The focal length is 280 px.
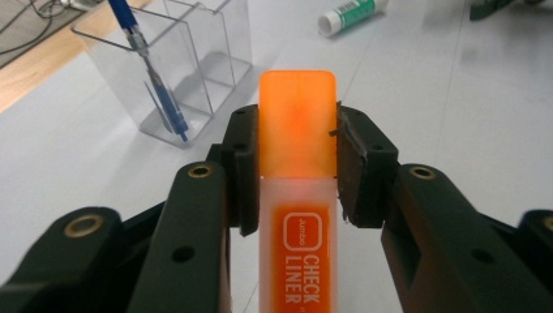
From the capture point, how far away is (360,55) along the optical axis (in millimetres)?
315

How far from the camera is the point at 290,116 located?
0.308 ft

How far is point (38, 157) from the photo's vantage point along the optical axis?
0.247 metres

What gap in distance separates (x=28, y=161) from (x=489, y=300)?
32.1 centimetres

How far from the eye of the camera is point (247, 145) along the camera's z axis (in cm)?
8.0

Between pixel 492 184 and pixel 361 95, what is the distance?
0.132 metres

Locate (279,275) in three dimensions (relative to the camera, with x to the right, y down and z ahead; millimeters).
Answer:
(1, 39, 93)

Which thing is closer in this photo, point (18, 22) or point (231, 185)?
point (231, 185)

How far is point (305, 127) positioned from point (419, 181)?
0.126 ft

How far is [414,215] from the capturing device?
65 mm

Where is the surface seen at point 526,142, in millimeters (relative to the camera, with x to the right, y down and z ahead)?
(219, -12, 246)

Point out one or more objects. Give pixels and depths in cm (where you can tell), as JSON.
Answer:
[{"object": "blue pen", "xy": [151, 68], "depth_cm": 17.7}, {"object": "clear plastic organizer", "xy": [189, 59]}, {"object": "orange highlighter", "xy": [298, 131], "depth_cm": 9.4}]

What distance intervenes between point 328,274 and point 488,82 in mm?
303

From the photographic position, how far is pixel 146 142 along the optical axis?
0.254 m

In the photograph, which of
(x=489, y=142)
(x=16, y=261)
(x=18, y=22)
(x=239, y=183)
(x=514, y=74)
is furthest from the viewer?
(x=18, y=22)

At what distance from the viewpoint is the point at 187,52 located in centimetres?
19.9

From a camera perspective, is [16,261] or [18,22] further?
[18,22]

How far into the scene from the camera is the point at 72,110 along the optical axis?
278mm
